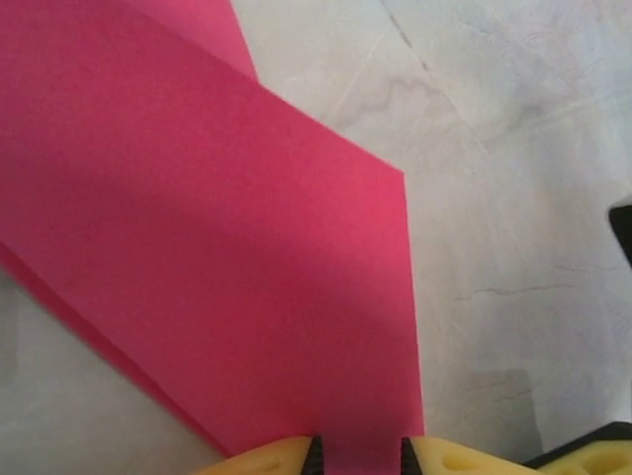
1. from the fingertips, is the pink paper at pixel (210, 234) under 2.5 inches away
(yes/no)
yes
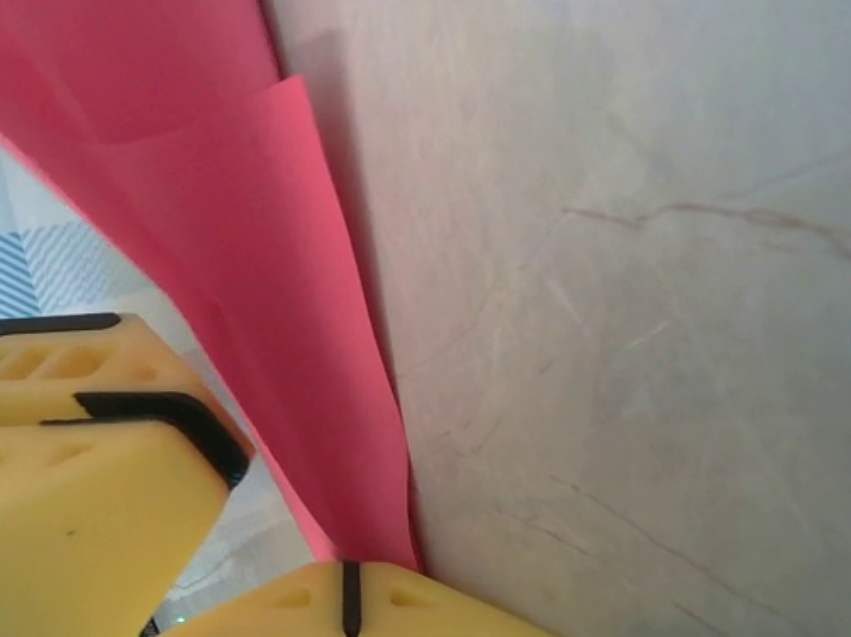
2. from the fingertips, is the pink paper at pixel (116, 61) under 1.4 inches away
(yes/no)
no
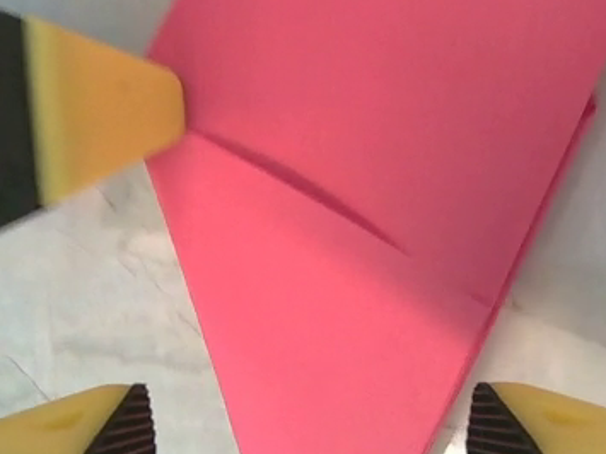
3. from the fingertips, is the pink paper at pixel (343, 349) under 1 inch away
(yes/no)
no
